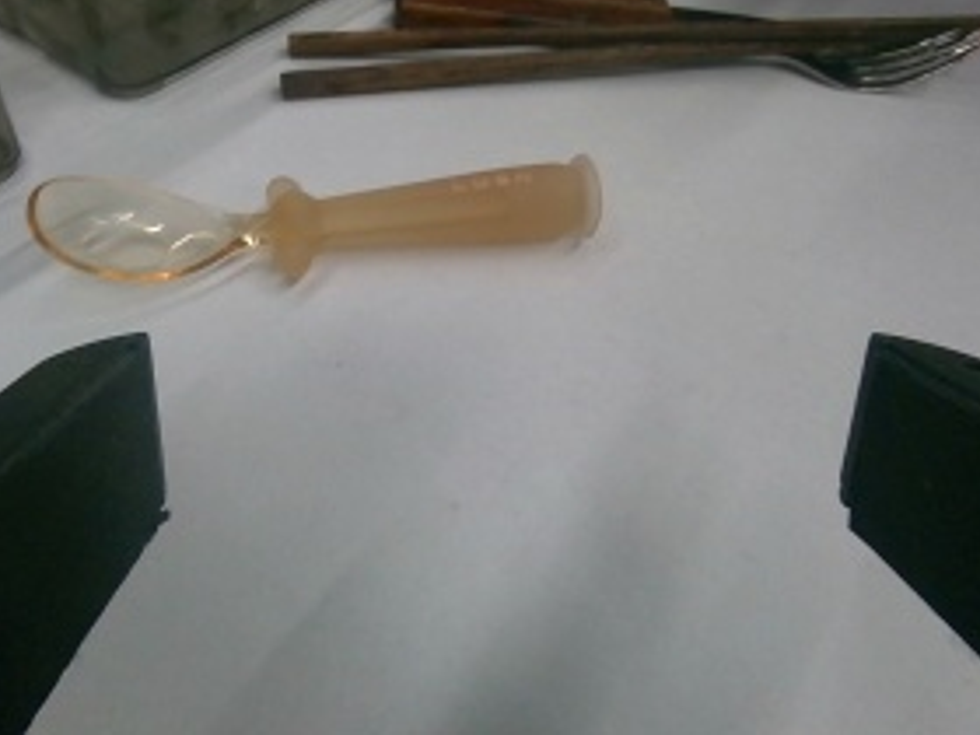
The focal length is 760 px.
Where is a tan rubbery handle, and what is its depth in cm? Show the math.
Position in the image: (512, 204)
Endpoints: (263, 232), (598, 205)
Size in pixels = √((598 − 263)² + (232 − 205)²) = 336 px
Real size ≈ 8.5 cm
Distance from the camera = focal length × real size / size in pixels = 760 × 8.5 / 336 = 19.2 cm
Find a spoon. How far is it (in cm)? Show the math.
Position in the image: (120, 229)
Endpoints: (33, 235), (596, 212)
Size in pixels = √((596 − 33)² + (235 − 212)²) = 563 px
Real size ≈ 13.6 cm
Distance from the camera = focal length × real size / size in pixels = 760 × 13.6 / 563 = 18.4 cm
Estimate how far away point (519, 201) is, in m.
0.19
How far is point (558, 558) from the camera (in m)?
0.14
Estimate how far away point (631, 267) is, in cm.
19.5
